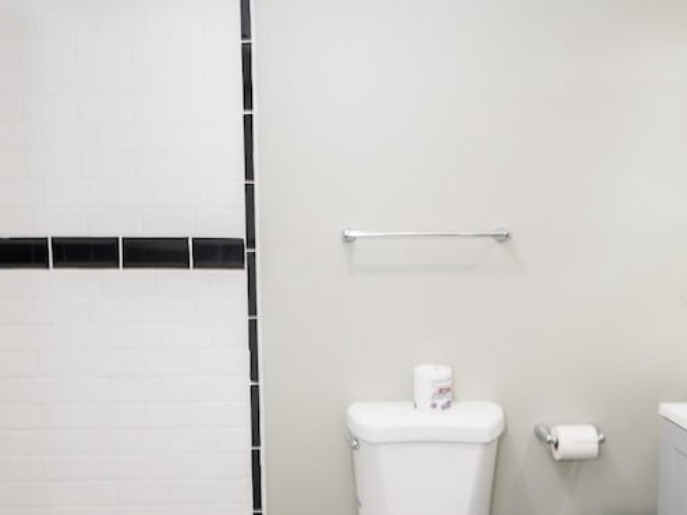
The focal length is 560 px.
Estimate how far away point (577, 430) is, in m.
1.647
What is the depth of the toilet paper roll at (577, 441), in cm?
158.9
